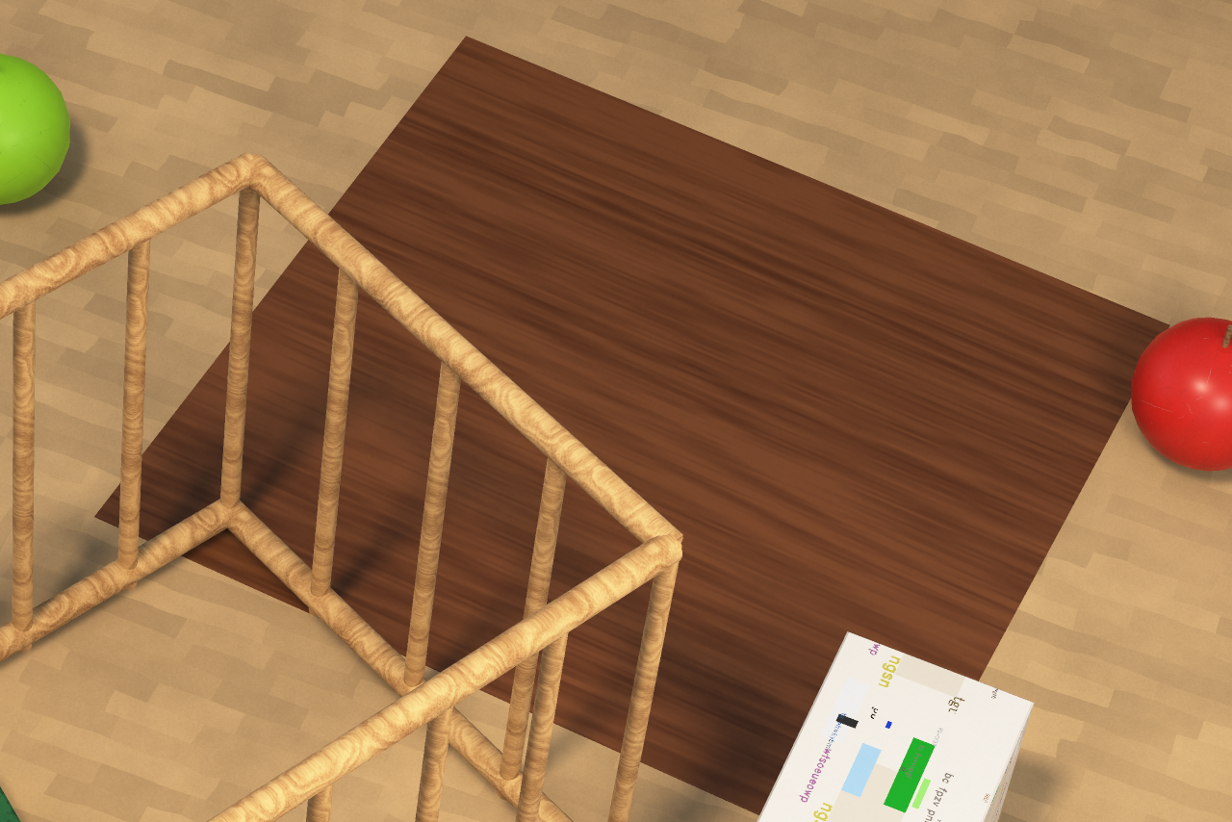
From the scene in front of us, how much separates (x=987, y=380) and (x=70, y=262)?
42.5 centimetres

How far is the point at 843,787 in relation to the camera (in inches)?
53.43

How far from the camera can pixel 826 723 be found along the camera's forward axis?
137.5cm

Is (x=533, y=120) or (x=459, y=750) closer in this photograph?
(x=459, y=750)

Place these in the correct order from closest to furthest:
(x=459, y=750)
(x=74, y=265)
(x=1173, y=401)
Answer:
(x=74, y=265), (x=459, y=750), (x=1173, y=401)

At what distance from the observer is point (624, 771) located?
1.35 meters

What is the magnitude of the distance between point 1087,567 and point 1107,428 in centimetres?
7.3

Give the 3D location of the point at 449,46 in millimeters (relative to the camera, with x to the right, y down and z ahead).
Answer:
(-69, -152, 1682)

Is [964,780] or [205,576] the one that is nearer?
[964,780]

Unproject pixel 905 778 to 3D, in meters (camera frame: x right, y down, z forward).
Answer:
(0.097, 0.124, 1.363)

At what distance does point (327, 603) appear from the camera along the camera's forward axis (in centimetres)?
146.1

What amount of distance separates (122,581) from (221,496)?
0.05 metres

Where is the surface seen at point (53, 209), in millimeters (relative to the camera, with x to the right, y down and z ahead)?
(-222, -79, 1594)

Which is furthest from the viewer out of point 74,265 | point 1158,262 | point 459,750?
point 1158,262

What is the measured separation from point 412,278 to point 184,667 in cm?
21.5

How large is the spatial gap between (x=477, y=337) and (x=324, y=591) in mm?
155

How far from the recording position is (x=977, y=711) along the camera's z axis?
1.39 m

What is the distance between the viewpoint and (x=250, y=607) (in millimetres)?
1471

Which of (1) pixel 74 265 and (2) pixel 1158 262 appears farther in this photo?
(2) pixel 1158 262

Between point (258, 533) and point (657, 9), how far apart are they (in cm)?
35.0

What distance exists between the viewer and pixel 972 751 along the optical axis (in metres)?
1.37

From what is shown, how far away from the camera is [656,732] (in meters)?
1.45

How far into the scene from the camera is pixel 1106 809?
145.4cm
